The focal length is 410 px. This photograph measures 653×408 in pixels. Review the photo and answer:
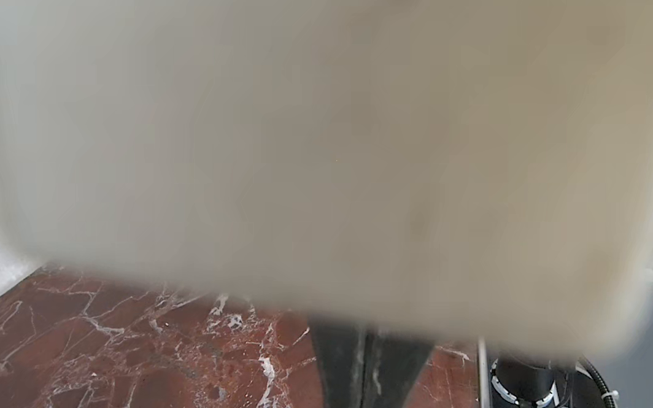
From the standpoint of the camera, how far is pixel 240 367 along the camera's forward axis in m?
0.52

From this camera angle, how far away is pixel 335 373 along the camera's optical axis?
91mm

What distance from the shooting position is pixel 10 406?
18.93 inches

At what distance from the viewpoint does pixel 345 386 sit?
0.09 m

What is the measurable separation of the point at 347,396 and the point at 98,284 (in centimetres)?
68.6

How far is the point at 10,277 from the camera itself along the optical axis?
0.69 metres

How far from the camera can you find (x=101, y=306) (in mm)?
625

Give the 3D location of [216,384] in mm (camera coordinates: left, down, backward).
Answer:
(132, 206, -497)

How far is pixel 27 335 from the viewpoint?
0.58 metres

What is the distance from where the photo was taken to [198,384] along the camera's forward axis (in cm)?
49.8

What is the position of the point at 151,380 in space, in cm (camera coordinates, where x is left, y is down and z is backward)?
(21.3, 20.4, -50.7)

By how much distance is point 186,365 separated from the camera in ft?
1.72

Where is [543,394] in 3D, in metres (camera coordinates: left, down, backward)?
(-0.244, 0.201, -0.437)
